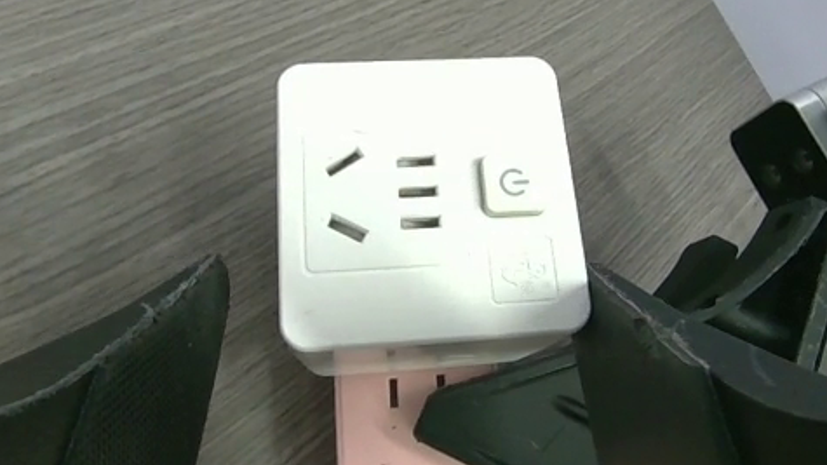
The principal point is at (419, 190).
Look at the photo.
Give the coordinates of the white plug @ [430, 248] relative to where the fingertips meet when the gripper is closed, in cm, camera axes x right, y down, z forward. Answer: (0.5, -0.8, -2.4)
